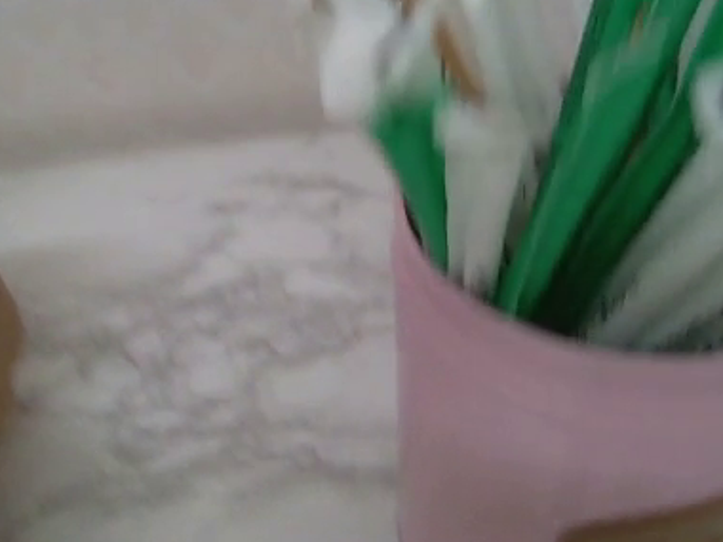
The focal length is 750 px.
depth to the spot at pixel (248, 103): 0.501 m.
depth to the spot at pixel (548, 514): 0.183 m.
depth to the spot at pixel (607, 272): 0.150 m.
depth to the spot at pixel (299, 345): 0.359 m.
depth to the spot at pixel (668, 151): 0.134 m.
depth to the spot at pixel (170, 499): 0.298 m.
